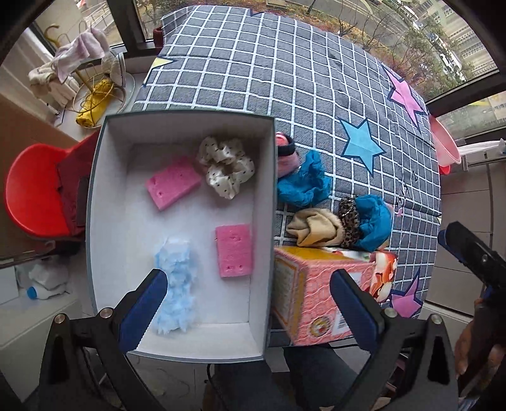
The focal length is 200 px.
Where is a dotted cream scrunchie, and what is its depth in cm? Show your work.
Pixel: (225, 166)
Opposite edges: (205, 176), (245, 153)
Span in pixels = sqrt((245 - 205)^2 + (176 - 153)^2) = 46 px
Real span: about 6.0 cm
Depth = focal length * real span / span in pixels = 200 * 6.0 / 46 = 26.1 cm
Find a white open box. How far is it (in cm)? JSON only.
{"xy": [104, 189], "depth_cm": 19.2}
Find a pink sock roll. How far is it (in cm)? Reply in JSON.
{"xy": [284, 158], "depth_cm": 25.4}
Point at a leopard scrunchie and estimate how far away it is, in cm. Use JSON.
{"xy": [349, 221], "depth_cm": 27.6}
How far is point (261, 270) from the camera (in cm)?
22.3
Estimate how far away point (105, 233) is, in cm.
19.7
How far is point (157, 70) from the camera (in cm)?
26.1
